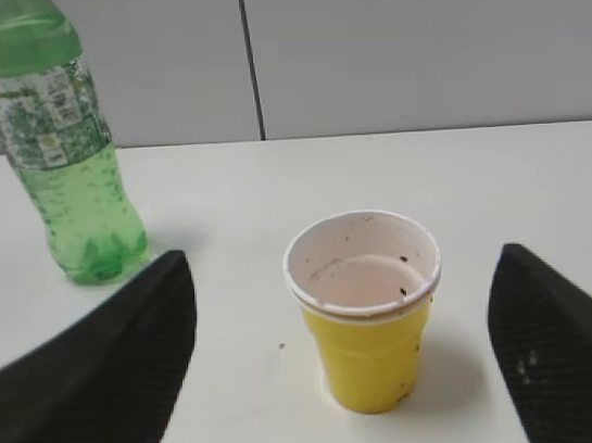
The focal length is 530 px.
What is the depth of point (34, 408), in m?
0.06
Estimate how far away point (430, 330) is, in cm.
30.9
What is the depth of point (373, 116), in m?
0.51
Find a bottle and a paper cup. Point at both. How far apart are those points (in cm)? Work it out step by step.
Bottle: at (57, 141), depth ≈ 30.2 cm
Paper cup: at (363, 269), depth ≈ 28.1 cm
Difference in the image plane ≈ 18.5 cm
Depth difference = 30.2 − 28.1 = 2.1 cm
Distance = √(difference in the image plane² + depth difference²) = √(18.5² + 2.1²) = 18.6 cm
